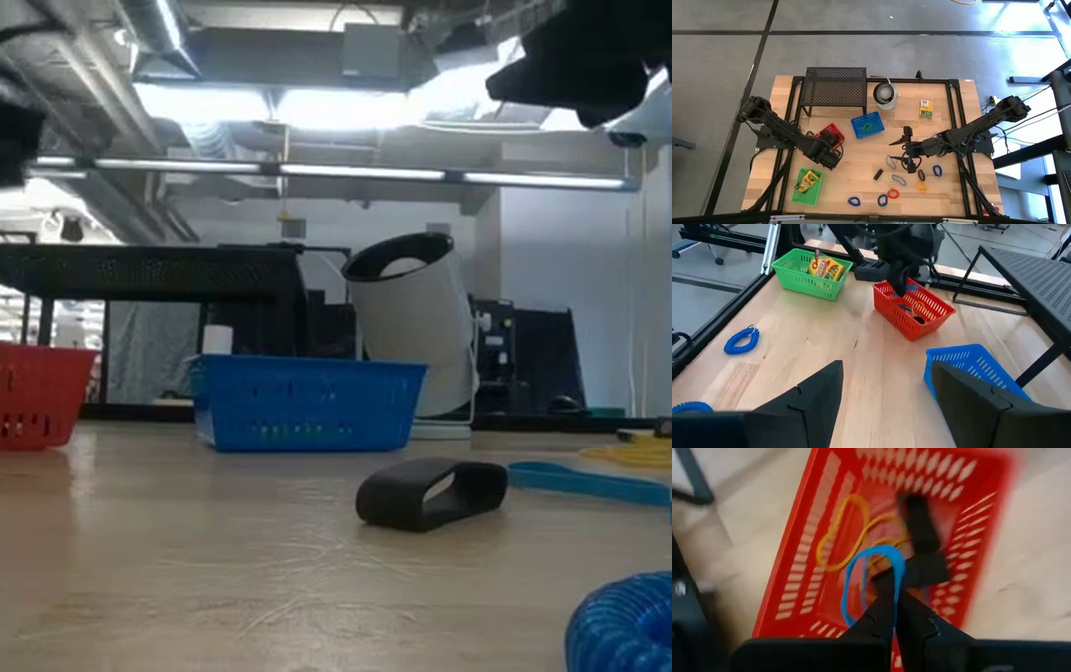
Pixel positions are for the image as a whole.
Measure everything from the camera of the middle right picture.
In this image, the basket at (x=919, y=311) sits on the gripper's right.
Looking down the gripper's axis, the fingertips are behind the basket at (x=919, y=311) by 373 mm.
